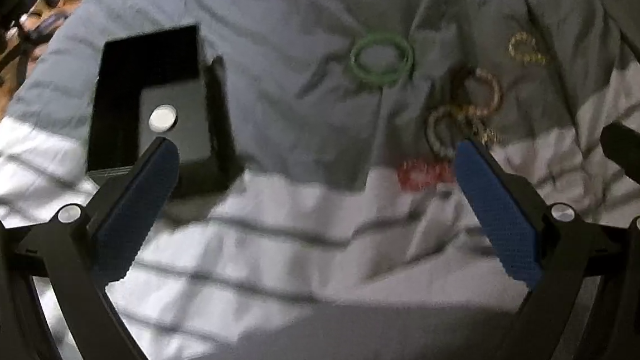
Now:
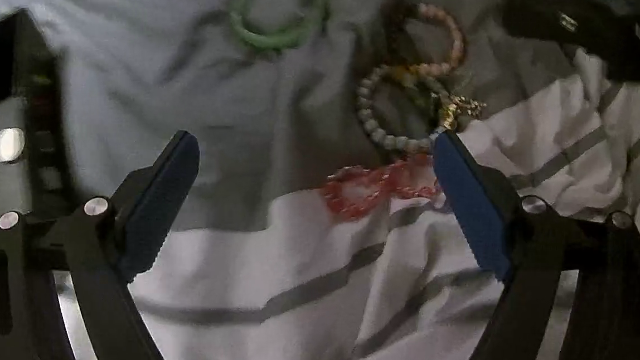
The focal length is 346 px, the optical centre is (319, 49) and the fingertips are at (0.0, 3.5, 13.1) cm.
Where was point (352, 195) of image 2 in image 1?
[415, 177]
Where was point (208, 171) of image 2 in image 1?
[329, 152]
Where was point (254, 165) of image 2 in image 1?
[357, 153]
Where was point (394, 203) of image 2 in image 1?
[438, 186]
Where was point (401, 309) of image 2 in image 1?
[432, 244]
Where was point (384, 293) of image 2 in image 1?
[424, 234]
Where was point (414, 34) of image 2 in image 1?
[469, 88]
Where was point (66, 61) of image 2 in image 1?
[221, 66]
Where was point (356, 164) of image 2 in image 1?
[420, 160]
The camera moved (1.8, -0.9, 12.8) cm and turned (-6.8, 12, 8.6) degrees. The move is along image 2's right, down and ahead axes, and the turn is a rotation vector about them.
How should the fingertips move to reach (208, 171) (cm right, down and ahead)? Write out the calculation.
Match in image 1: (329, 152)
Lens distortion: too large to triangulate
Estimated depth: about 18.1 cm
Right of the camera: about -6.3 cm
Down from the camera: about 6.9 cm
Offset = (right, down, depth) - fingertips = (-6.3, 6.9, 18.1) - (0.0, 3.5, 13.1) = (-6.3, 3.4, 5.0) cm
Between the fingers? no
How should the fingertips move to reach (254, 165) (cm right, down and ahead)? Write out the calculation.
Match in image 1: (357, 153)
Lens distortion: small
Corrected for the turn = (357, 153) rotated by (6.8, -12, -8.6) degrees = (296, 108)
Disparity in y = 108 - 165 = -57 px
Pixels from centre = 108 - 49 = 59 px
Depth = (focal length * move down - pixels from centre * move ahead) / disparity = (346 * (-0.9) - 59 * 12.8) / (-57) = (-311.4 - 755.2) / (-57) = -1066.6 / (-57) = 18.7 cm
Right of the camera: about -3.7 cm
Down from the camera: about 6.7 cm
Offset = (right, down, depth) - fingertips = (-3.7, 6.7, 18.7) - (0.0, 3.5, 13.1) = (-3.7, 3.2, 5.6) cm
Between the fingers? no
